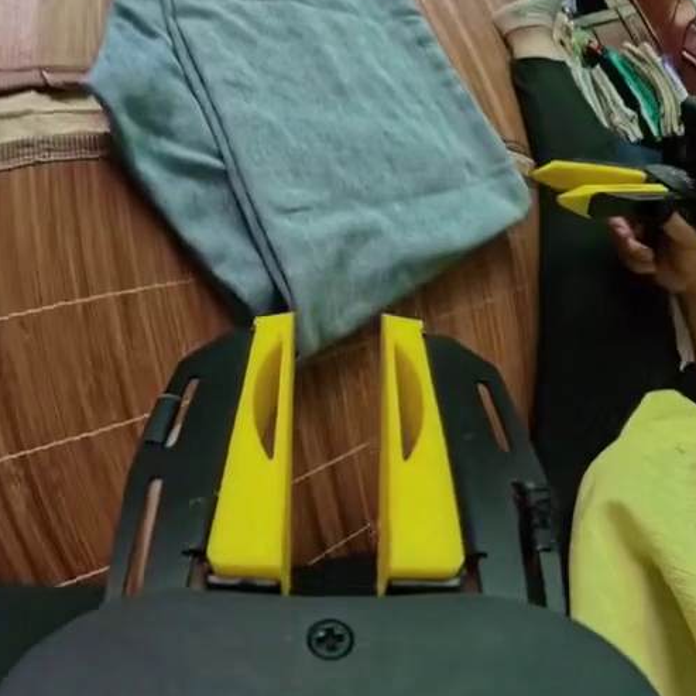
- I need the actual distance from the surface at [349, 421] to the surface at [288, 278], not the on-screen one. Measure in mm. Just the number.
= 115
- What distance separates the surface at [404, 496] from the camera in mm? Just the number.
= 75
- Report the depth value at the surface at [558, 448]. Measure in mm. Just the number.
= 424
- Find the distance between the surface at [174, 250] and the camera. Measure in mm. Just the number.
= 201
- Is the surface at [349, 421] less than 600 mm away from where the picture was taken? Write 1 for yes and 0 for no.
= 1
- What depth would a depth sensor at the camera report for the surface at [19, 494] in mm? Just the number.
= 145
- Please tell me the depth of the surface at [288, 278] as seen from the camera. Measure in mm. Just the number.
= 214
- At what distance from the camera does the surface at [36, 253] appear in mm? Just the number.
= 155
